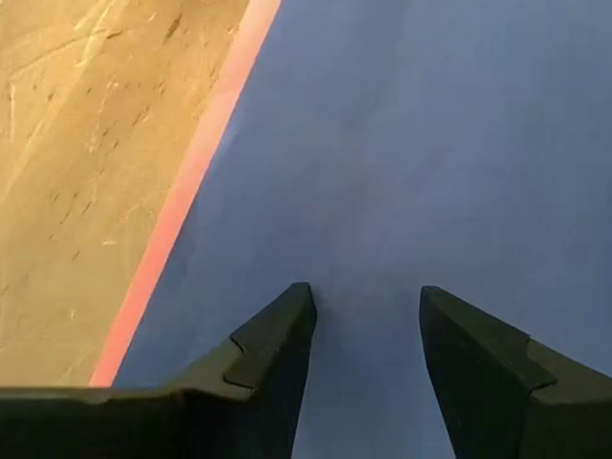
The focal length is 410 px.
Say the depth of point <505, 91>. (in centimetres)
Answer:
I'd estimate 11.4 centimetres.
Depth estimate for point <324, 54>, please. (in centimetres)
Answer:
That's 11.0 centimetres.
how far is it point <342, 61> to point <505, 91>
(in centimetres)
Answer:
Close to 4.7 centimetres.
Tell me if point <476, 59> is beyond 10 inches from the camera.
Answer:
No
